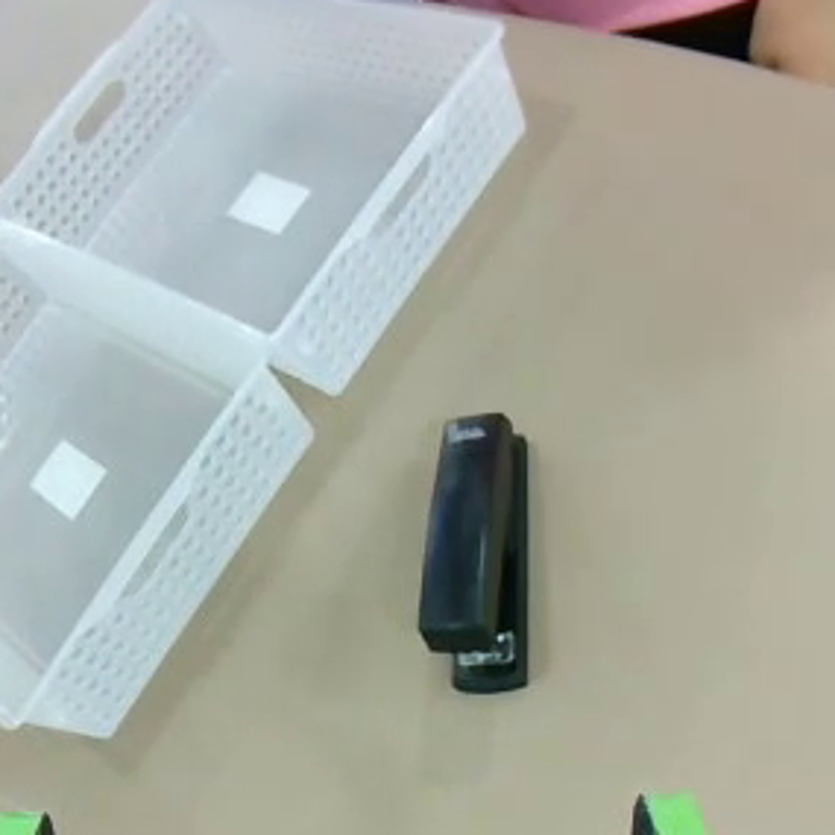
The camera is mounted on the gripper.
| the black stapler z-depth | 411 mm |
| the black stapler size along longest axis | 119 mm |
| lens-to-white sticker at (273,200) distance | 631 mm |
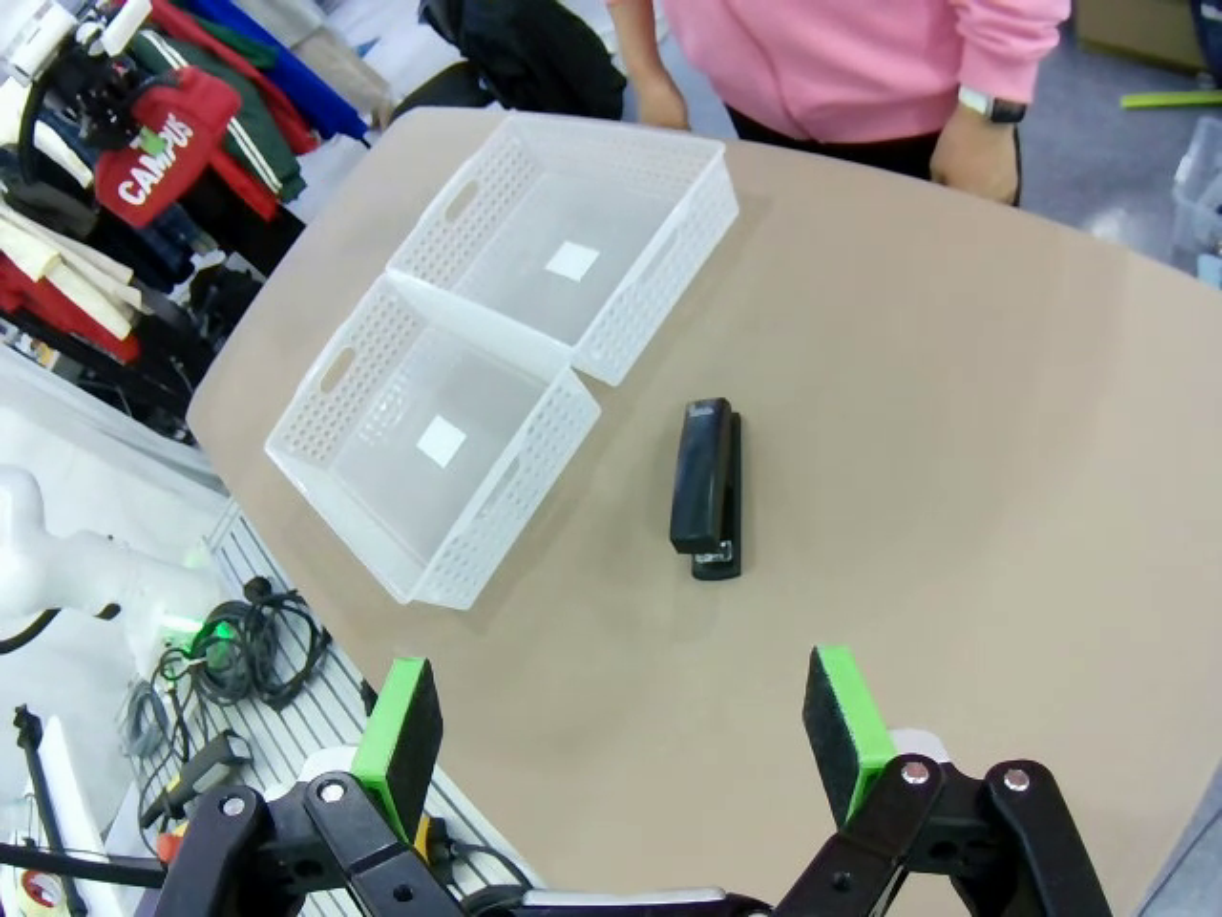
| the black stapler z-depth | 412 mm |
| lens-to-white sticker at (575,258) distance | 632 mm |
